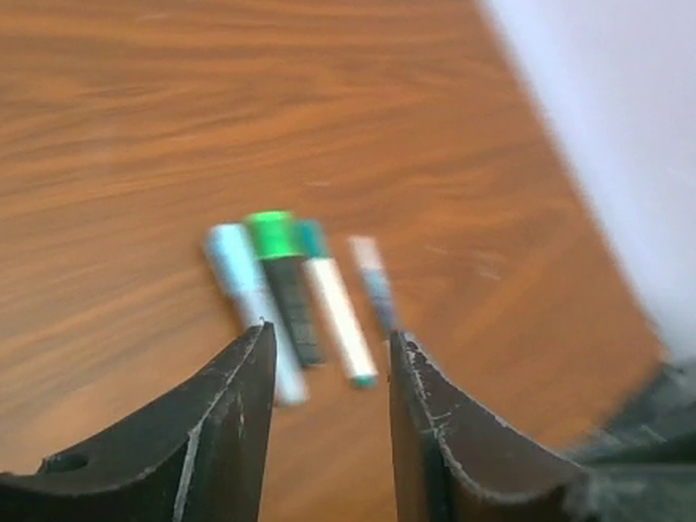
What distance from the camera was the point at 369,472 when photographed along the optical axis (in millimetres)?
403

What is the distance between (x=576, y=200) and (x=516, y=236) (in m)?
0.14

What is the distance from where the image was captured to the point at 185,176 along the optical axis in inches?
15.92

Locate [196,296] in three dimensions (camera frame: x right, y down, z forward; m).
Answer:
(-0.092, 0.021, 0.378)

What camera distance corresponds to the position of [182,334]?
364 millimetres

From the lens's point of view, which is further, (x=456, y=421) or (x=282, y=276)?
(x=282, y=276)

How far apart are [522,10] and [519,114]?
178mm

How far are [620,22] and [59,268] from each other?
648mm

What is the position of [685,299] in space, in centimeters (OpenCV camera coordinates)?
(39.7, 4.6, 71.2)

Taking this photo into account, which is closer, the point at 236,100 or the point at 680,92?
the point at 236,100

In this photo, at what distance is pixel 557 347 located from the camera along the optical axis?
56.9 centimetres

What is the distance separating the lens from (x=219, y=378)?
0.358ft

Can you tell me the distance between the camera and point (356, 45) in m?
0.56

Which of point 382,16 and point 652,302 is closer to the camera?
point 382,16

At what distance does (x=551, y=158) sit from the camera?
69.2 cm

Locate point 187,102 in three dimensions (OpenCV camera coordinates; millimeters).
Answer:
(-111, -110, 426)

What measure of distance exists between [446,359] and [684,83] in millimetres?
435

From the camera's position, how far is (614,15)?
69.0 cm

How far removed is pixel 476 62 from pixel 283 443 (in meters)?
0.48

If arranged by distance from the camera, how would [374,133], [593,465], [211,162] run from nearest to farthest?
1. [593,465]
2. [211,162]
3. [374,133]

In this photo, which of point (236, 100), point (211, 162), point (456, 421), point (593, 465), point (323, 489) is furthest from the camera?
point (236, 100)

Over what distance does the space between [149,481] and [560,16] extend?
2.613 ft

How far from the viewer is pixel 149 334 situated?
1.157ft
